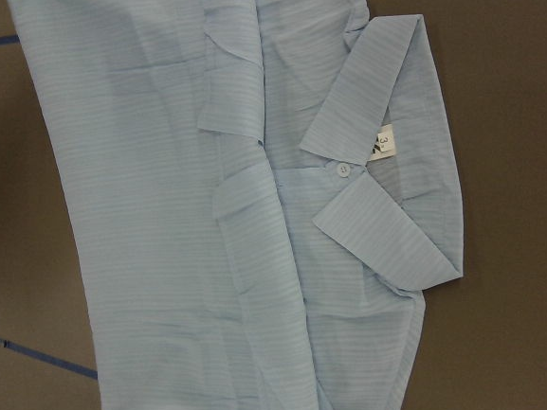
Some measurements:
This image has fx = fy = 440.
Operator: Estimate the true distance between the surface at (132, 78) and the surface at (273, 294). Give it in mm.
Robot: 249mm
Operator: If I'm looking through this camera, how far away is the surface at (132, 78) in mm?
Robot: 428mm
Operator: What depth would a depth sensor at the camera report for the surface at (126, 187) in mm?
Robot: 442mm
Operator: What's the distance from my viewpoint to the surface at (147, 49) in mm?
Robot: 417mm
Operator: camera distance: the surface at (273, 294) less than the surface at (107, 56)? Write 1 for yes and 0 for no.
Robot: 1
Operator: i need the depth for the surface at (215, 205)
Give it in mm.
Robot: 397mm
Operator: How far from the camera would you say the surface at (513, 70) is in mm?
Robot: 303mm
